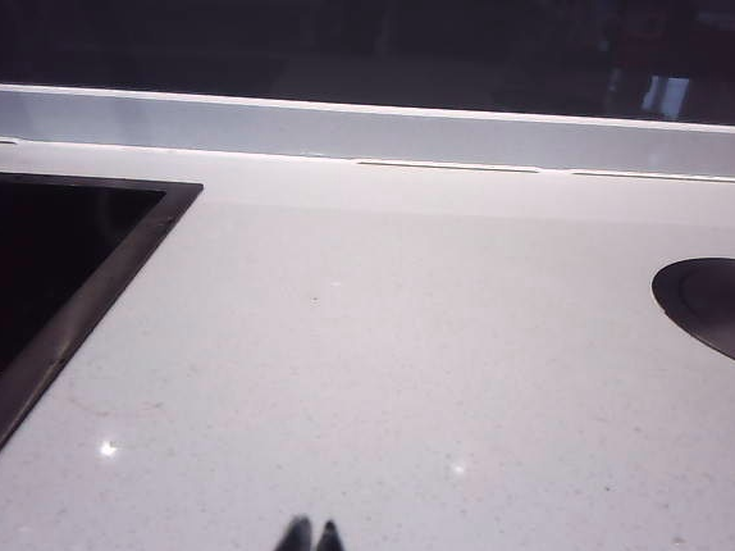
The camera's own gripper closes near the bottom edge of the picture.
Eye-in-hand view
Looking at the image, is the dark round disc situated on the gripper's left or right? Hmm, right.
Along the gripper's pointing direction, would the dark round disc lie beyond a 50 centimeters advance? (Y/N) N
